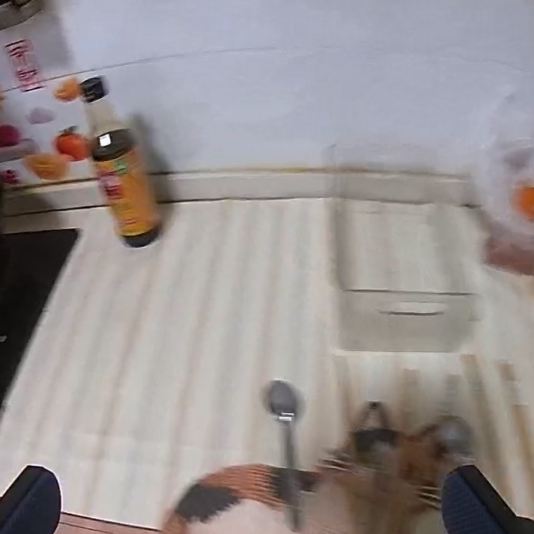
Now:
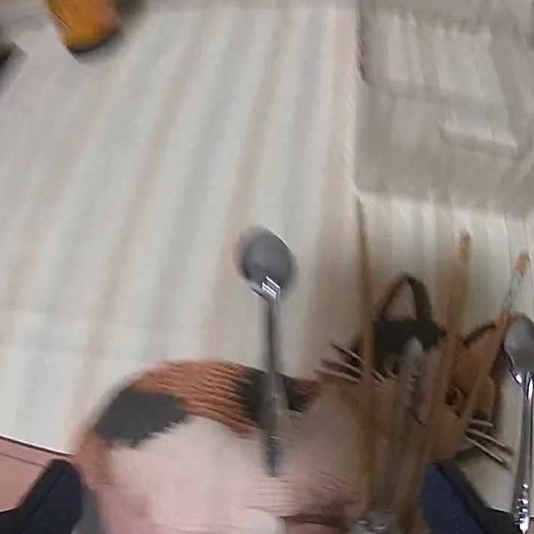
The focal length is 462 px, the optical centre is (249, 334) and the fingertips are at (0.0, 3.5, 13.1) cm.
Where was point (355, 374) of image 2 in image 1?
[343, 466]
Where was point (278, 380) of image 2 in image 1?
[296, 473]
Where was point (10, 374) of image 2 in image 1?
[109, 479]
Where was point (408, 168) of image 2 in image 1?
[369, 333]
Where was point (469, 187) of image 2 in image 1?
[411, 338]
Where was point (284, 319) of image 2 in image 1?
[297, 436]
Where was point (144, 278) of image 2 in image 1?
[203, 415]
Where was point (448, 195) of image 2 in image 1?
[398, 346]
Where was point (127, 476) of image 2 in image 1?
out of view
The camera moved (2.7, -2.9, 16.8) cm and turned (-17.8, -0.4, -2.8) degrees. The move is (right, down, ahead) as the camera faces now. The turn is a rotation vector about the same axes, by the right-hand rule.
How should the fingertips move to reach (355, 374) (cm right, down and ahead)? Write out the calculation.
In image 1: (343, 466)
Lens distortion: too large to triangulate
Depth ≈ 27.8 cm
Right of the camera ≈ 6.5 cm
Down from the camera ≈ 2.5 cm
From the fingertips = (right, down, depth) − fingertips = (6.5, 2.5, 27.8) − (0.0, 3.5, 13.1) = (6.5, -1.0, 14.7) cm
Would closing now pinch that exact spot? no
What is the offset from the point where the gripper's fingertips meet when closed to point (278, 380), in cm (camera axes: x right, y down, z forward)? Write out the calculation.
In image 1: (296, 473)
Lens distortion: too large to triangulate
Depth ≈ 28.1 cm
Right of the camera = (x − centre x) × depth ÷ focal length = (278 − 249) × 28.1 ÷ 462 = 1.8 cm
Down from the camera = (y − centre y) × depth ÷ focal length = (380 − 334) × 28.1 ÷ 462 = 2.8 cm
From the fingertips = (right, down, depth) − fingertips = (1.8, 2.8, 28.1) − (0.0, 3.5, 13.1) = (1.8, -0.7, 15.0) cm
Would closing now pinch that exact spot? no
